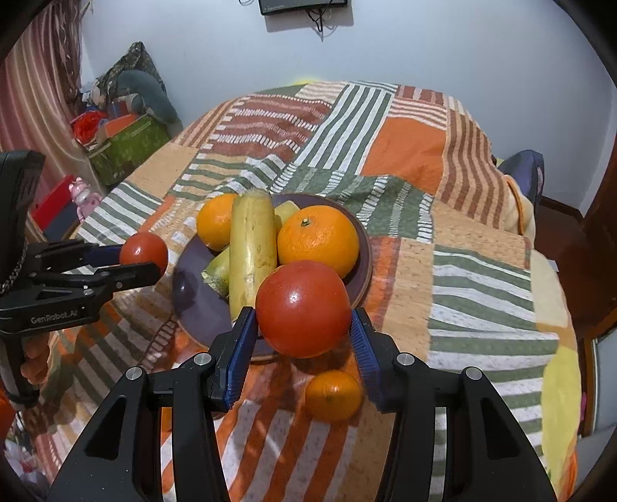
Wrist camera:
Which has the lower depth value, point column 165, row 315 or point column 461, row 104? Format: JSON
Answer:
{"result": "point column 165, row 315"}
Let me know the depth of point column 172, row 78. (Unit: mm) Format: JSON
Answer:
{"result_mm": 1001}
Could you work out the distance between point column 164, row 142 and point column 371, row 55 (mm)? Format: JSON
Answer:
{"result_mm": 1347}
What's the depth to point column 272, row 414 (mm)? Format: JSON
Answer:
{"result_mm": 132}
Point column 258, row 123: more than 300 millimetres from the lens or not? Format: JSON
Answer:
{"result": true}
I need to know: is point column 164, row 142 over 2000 millimetres from the camera? Format: JSON
Answer:
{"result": false}
Depth reading at point column 371, row 55 (mm)? Format: JSON
Answer:
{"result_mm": 777}
